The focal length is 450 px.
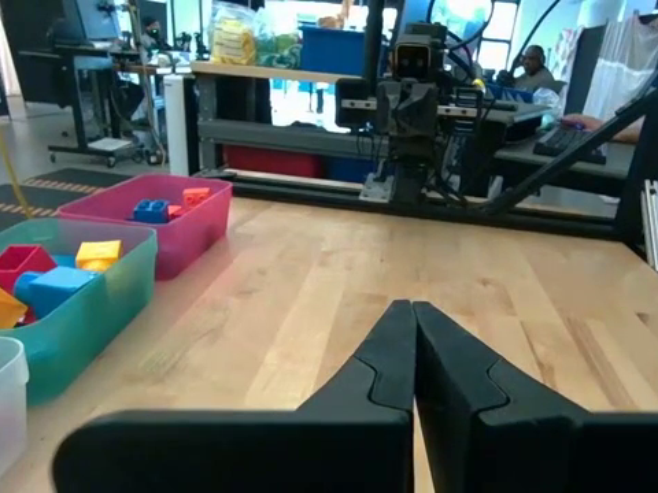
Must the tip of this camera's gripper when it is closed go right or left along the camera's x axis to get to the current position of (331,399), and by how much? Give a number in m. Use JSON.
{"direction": "left", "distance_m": 0.020}

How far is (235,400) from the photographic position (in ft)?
1.041

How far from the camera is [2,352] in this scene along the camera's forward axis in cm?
28.0

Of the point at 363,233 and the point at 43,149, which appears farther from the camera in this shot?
the point at 43,149

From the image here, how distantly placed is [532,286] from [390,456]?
516 millimetres

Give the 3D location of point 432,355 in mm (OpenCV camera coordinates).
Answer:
(18, 19, 77)

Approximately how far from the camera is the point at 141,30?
3.326 metres

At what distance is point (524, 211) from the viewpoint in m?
0.704

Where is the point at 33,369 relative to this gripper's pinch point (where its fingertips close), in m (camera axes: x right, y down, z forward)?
(-0.212, 0.060, 0.197)

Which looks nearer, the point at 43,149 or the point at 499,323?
the point at 499,323

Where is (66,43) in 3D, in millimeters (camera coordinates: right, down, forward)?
(-1839, -1434, 3288)

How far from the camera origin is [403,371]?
0.069 metres

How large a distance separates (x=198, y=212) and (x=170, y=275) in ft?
0.247

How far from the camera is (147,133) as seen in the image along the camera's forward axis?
11.617ft

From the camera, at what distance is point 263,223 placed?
2.026ft

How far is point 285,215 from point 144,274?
0.268 metres

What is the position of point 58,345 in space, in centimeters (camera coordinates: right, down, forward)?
(-18.7, 6.9, 32.3)

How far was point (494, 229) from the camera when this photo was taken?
0.655 metres

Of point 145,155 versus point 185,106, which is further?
point 145,155

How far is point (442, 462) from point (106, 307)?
1.162 ft

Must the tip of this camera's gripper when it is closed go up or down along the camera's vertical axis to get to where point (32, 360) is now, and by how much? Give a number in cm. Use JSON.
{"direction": "down", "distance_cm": 5.5}

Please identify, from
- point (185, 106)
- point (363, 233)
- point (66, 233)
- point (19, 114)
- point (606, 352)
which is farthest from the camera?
point (19, 114)

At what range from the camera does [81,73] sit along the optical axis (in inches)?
134.52

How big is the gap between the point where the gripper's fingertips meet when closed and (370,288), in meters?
0.367

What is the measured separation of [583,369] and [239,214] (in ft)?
1.544

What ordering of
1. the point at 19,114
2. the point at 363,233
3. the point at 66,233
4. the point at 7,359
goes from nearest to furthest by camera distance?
the point at 7,359, the point at 66,233, the point at 363,233, the point at 19,114

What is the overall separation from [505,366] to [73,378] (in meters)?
0.353
